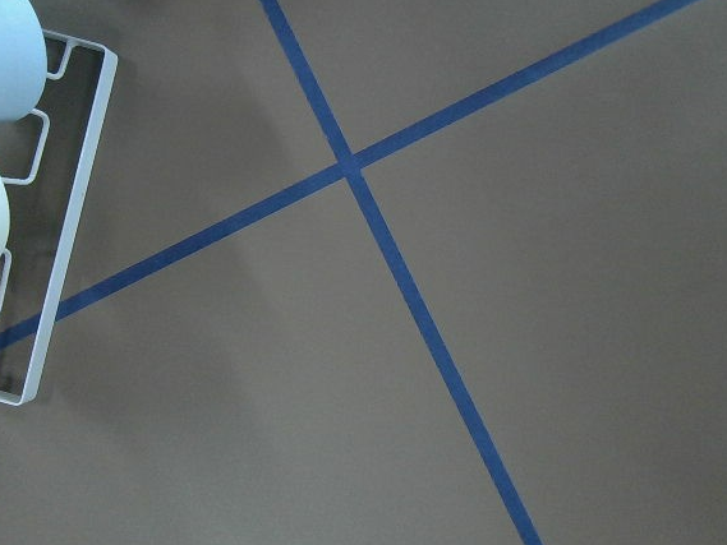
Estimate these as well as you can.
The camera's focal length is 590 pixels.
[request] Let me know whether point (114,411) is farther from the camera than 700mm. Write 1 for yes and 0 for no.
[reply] 0
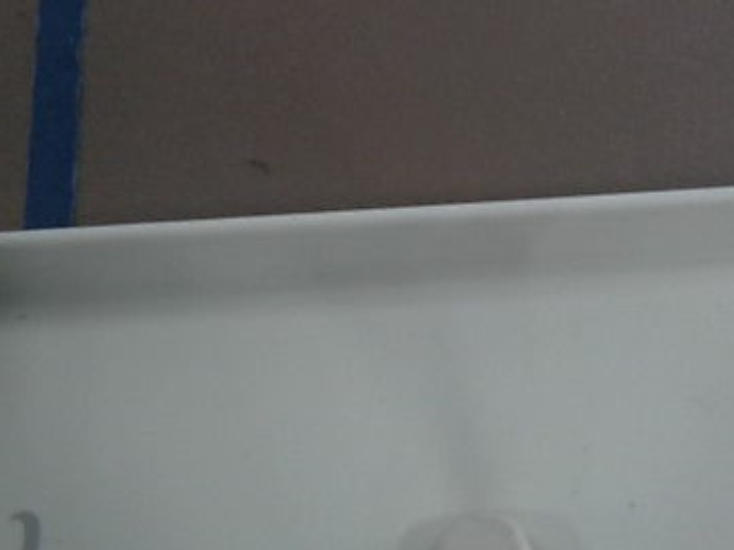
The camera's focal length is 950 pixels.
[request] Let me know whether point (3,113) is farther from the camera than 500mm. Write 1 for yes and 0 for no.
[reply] 0
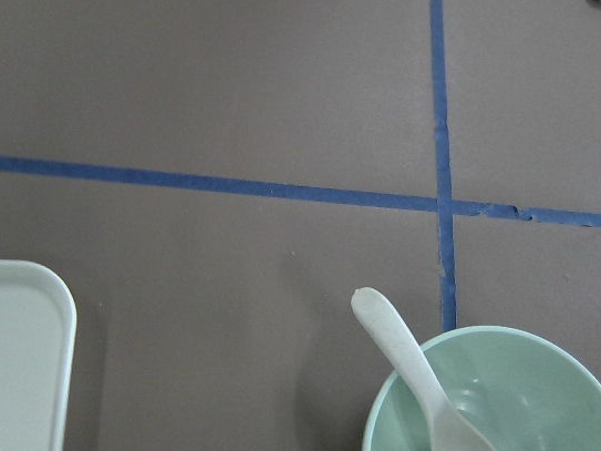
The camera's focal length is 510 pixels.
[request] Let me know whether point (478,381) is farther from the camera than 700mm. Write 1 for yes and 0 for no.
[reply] 0
